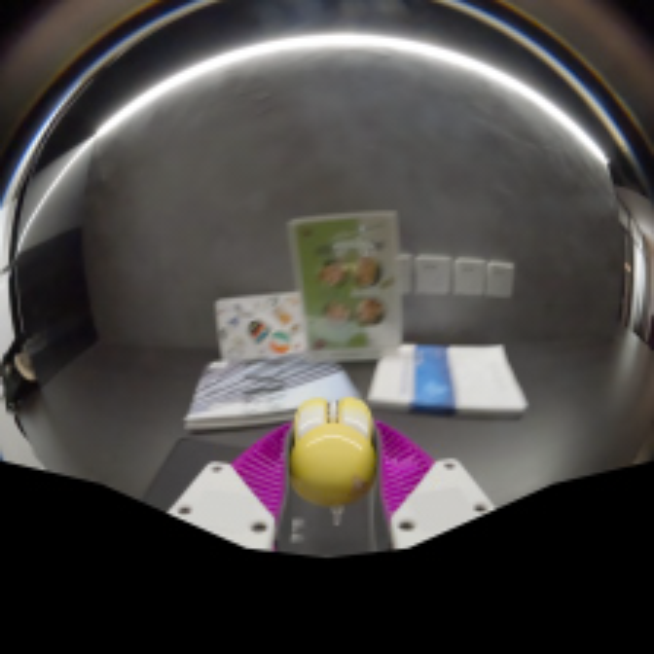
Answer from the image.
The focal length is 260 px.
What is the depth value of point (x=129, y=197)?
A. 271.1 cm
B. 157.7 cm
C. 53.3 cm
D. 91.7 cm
C.
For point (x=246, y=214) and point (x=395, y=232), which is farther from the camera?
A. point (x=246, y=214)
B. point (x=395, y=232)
A.
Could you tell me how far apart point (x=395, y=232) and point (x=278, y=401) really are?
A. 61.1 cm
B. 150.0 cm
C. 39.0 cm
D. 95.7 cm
C.
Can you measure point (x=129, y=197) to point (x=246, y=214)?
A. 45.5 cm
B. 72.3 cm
A.
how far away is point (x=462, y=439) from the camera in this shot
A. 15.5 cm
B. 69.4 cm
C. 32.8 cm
C.
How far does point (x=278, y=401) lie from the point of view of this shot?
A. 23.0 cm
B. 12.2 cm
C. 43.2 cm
C.
